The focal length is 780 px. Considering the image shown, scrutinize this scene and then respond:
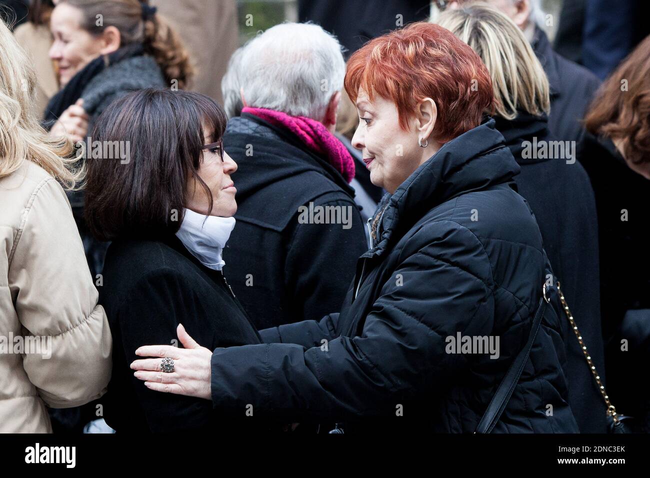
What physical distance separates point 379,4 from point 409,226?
2882 mm

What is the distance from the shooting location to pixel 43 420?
214 cm

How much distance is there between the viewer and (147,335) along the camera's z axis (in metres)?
2.02

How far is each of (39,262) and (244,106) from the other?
4.67ft

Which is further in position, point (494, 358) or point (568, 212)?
point (568, 212)

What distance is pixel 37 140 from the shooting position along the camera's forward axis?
2117mm

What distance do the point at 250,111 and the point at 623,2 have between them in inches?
128

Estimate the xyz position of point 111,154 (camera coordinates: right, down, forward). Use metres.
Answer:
(-0.58, -0.23, 2.11)

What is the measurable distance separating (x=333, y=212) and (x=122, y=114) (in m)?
0.91

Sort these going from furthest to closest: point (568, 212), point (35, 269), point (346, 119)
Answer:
1. point (346, 119)
2. point (568, 212)
3. point (35, 269)

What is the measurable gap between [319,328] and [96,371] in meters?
0.75

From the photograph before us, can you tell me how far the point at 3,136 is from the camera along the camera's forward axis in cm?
198

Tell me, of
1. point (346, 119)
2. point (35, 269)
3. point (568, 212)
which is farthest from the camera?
point (346, 119)

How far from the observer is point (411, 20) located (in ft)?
15.5

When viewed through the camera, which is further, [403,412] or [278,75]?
[278,75]

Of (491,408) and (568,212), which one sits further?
(568,212)

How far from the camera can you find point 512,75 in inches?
114

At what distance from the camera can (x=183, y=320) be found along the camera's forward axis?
2053mm

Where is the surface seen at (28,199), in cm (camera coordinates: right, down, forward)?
(-74, -10, 194)

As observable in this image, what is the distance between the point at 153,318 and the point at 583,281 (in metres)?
1.68

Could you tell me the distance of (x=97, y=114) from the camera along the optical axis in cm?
399

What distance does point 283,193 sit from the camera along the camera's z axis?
2836mm

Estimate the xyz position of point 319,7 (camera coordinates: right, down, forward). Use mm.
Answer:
(-35, -1420, 4793)
